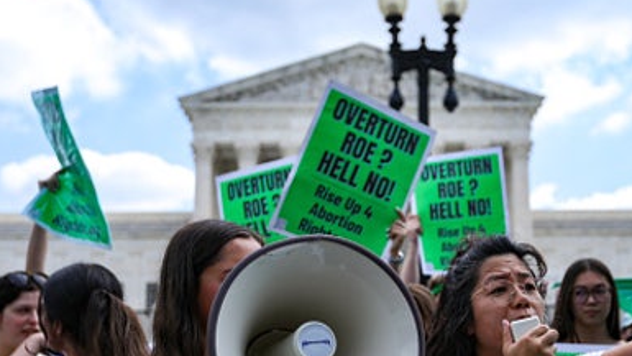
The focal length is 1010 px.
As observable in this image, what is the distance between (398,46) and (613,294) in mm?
7707

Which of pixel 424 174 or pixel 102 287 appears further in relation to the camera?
pixel 424 174

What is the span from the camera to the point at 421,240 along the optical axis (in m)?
7.60

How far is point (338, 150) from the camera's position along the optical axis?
6.01 meters

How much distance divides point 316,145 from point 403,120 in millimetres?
571

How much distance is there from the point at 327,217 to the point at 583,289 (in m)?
1.58

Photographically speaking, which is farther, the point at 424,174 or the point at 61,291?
the point at 424,174

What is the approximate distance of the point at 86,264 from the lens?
10.5 ft

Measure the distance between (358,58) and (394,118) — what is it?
49.6 metres

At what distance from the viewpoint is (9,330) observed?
14.5 ft

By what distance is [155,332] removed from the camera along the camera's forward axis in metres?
2.22

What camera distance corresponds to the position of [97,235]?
599 centimetres

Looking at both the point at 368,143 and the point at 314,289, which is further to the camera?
the point at 368,143

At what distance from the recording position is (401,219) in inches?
235

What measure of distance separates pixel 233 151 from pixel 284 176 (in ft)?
158

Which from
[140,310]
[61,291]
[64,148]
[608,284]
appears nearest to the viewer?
[61,291]

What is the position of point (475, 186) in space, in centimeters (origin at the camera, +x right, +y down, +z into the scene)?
(117, 6, 735)

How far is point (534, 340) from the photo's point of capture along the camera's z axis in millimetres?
2029

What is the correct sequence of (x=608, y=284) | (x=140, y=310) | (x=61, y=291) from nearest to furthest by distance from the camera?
(x=61, y=291)
(x=608, y=284)
(x=140, y=310)

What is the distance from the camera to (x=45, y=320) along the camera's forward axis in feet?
10.5

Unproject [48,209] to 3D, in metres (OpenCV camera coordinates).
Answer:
(-1.59, 0.19, 6.08)

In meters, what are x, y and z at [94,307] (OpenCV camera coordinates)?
(-0.67, 0.39, 3.09)

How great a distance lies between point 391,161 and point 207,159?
159 feet
